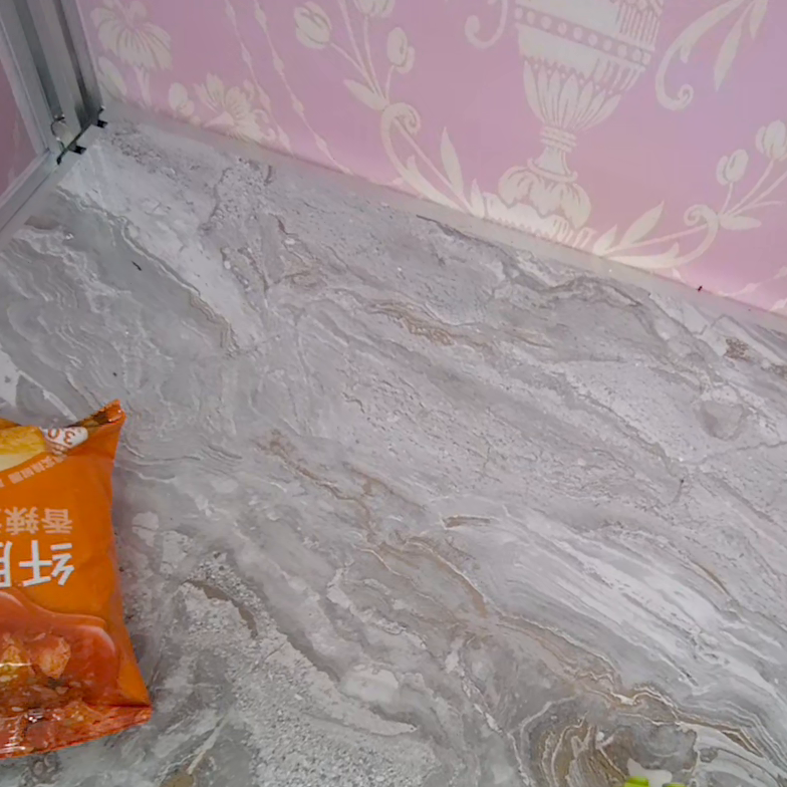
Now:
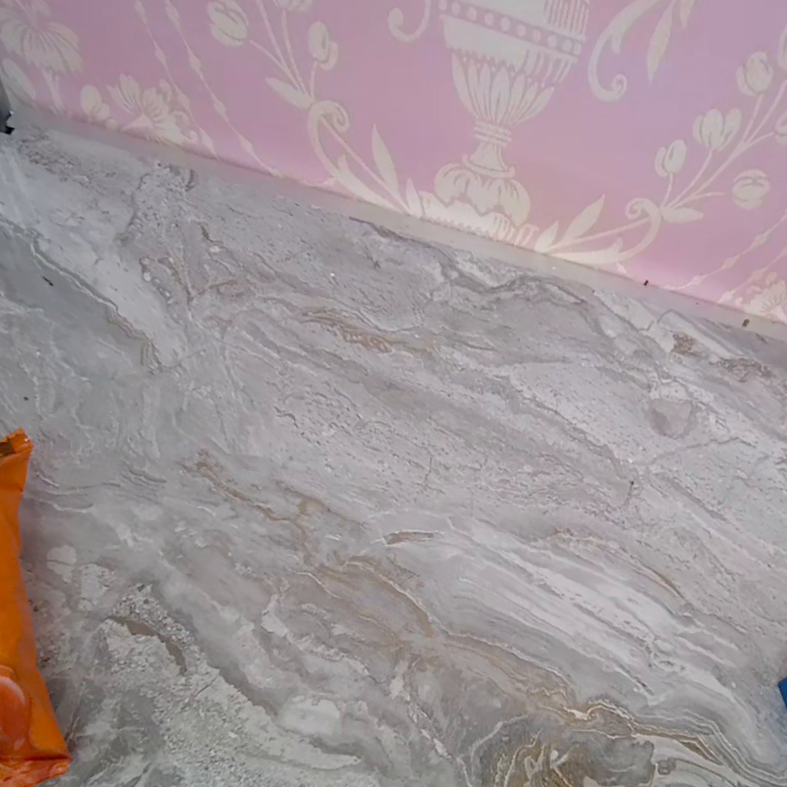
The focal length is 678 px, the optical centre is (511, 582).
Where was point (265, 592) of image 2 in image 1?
[331, 566]
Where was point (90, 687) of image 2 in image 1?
[169, 644]
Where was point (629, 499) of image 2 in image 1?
[679, 496]
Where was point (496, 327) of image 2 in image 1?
[554, 325]
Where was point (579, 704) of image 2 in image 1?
[625, 689]
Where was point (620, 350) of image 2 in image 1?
[674, 353]
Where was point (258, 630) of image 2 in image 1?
[323, 601]
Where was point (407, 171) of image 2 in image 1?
[472, 172]
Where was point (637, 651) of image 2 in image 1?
[683, 643]
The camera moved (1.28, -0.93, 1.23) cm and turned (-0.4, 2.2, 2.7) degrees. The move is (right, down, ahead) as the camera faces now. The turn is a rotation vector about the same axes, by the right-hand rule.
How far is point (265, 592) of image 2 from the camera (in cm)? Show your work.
Same point in image 1: (331, 566)
Lens distortion: small
Corrected for the turn = (331, 566) rotated by (0.4, -2.2, -2.7) degrees = (302, 570)
Disparity in x = 302 - 265 = 37 px
Pixels from centre = 302 - 511 = -209 px
Depth = (focal length * move right - pixels from centre * move ahead) / disparity = (678 * 1.28 - (-209) * 1.23) / 37 = (867.84 - (-257.07)) / 37 = 1124.91 / 37 = 30.4 cm
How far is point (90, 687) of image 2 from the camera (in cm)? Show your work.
Same point in image 1: (169, 644)
Lens distortion: small
Corrected for the turn = (169, 644) rotated by (0.4, -2.2, -2.7) degrees = (139, 657)
Disparity in x = 139 - 90 = 49 px
Pixels from centre = 139 - 511 = -372 px
Depth = (focal length * move right - pixels from centre * move ahead) / disparity = (678 * 1.28 - (-372) * 1.23) / 49 = (867.84 - (-457.56)) / 49 = 1325.4 / 49 = 27.0 cm
